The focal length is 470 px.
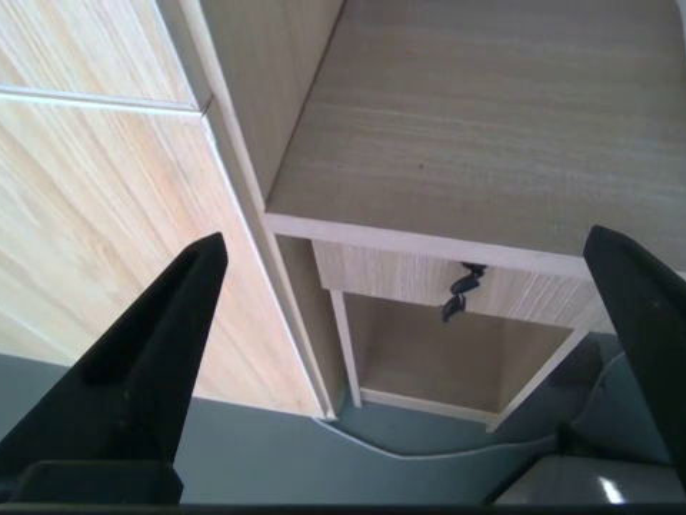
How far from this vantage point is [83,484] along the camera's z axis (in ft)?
0.22

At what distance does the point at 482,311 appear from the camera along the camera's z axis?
46.3cm

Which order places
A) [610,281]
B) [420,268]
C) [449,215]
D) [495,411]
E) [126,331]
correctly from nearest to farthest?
[126,331] → [610,281] → [449,215] → [420,268] → [495,411]

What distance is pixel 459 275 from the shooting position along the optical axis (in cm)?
41.1

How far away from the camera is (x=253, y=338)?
0.57 metres

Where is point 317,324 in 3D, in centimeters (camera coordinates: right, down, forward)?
(-3.2, 8.7, 61.0)

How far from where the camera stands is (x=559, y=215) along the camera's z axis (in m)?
0.35

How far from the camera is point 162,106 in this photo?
0.28 meters

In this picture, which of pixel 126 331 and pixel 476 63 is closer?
pixel 126 331

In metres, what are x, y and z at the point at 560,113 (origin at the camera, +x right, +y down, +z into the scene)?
(0.195, -0.128, 0.412)

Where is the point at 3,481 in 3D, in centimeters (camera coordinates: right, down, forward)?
(-4.9, 3.2, 6.8)

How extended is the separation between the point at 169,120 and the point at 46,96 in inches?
3.03

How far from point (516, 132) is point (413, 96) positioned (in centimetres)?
9.7

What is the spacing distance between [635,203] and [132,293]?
496 mm

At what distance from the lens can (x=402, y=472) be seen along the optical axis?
35.40 inches

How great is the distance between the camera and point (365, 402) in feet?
3.18

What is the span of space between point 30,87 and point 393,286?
0.32 m

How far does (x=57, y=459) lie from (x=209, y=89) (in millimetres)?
247

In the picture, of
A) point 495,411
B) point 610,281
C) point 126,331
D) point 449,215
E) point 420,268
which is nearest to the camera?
point 126,331

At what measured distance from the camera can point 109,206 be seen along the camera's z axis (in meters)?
0.38

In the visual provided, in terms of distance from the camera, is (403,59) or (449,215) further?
(403,59)

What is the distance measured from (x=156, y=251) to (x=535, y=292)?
0.34 m

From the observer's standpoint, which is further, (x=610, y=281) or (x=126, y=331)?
(x=610, y=281)
